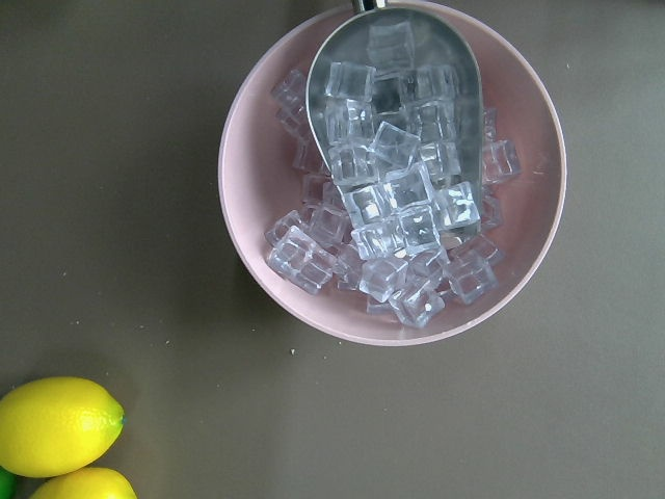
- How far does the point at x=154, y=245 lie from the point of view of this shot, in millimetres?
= 377
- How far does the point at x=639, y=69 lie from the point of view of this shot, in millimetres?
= 364
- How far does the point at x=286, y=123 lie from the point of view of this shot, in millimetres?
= 322
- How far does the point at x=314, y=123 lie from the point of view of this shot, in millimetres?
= 285
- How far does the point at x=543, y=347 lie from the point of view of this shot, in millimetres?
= 368
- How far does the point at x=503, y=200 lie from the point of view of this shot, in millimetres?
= 327
